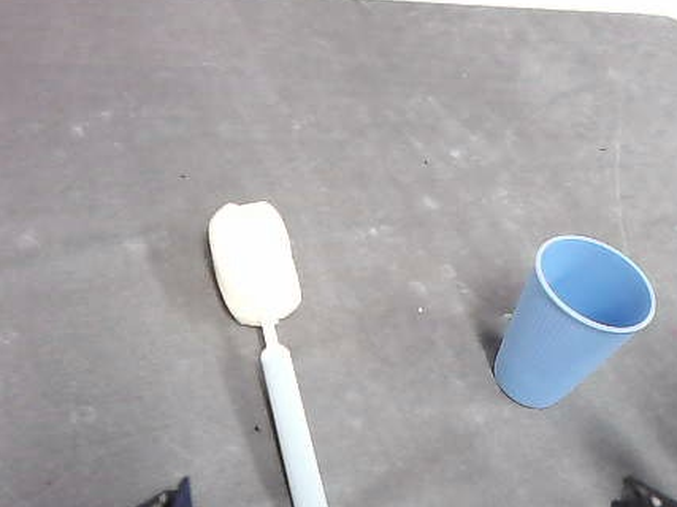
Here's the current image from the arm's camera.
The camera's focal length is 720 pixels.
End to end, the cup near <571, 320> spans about 12.4 centimeters.
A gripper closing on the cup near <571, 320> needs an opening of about 7.1 centimeters.
